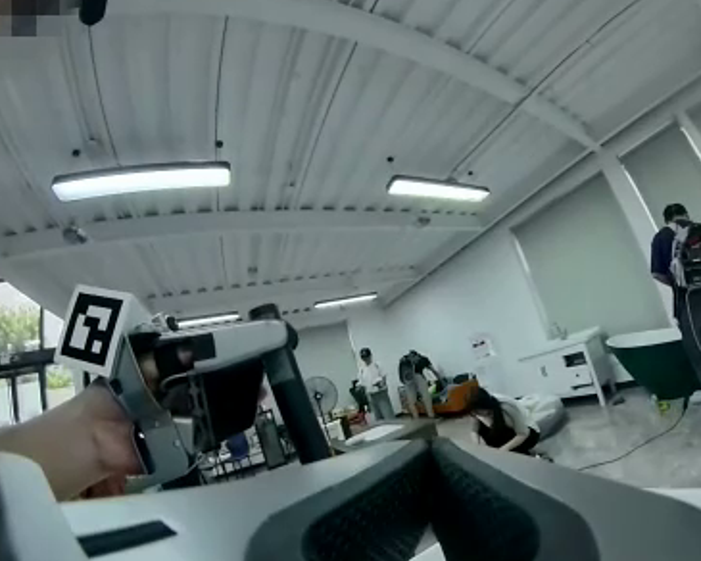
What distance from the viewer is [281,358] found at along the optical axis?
23.7 cm

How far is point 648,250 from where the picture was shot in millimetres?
1993

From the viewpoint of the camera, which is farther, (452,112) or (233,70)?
(452,112)

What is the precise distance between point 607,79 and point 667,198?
139.7 centimetres

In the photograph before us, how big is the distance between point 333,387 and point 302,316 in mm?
1274

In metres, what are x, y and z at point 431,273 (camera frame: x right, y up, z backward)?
(1.473, 0.138, -5.243)

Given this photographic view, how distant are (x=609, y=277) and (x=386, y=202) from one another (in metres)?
2.741

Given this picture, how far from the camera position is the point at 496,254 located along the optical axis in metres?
3.915

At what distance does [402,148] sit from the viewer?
2.459 meters

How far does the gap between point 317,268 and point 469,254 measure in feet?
7.841

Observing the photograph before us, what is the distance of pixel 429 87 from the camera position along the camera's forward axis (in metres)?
1.865

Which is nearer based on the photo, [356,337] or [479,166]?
[479,166]

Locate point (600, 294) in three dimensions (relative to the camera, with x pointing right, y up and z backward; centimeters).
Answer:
(286.1, -12.2, -256.2)

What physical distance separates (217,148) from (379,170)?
1375 mm

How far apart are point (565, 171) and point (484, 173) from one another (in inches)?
43.00

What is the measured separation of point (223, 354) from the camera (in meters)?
0.220

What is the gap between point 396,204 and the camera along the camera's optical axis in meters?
3.303

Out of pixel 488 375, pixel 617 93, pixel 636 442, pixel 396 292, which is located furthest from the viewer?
pixel 396 292

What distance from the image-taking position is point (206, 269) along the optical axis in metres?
3.702

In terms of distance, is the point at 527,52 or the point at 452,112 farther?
the point at 452,112

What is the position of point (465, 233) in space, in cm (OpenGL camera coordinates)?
(173.3, 75.4, -420.2)

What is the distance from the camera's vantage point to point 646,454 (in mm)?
1050

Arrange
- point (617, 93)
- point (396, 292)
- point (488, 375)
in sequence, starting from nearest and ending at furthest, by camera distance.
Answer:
point (617, 93) < point (488, 375) < point (396, 292)
